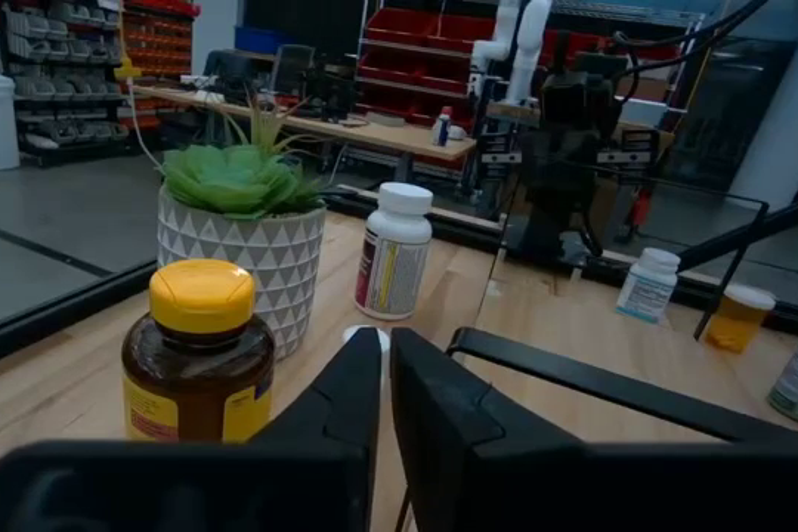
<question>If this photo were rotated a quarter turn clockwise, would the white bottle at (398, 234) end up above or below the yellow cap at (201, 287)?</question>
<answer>below</answer>
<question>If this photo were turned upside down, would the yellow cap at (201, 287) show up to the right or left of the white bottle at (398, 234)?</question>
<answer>right</answer>
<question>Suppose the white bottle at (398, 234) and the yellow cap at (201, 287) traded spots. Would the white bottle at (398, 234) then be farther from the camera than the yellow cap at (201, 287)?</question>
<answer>no</answer>
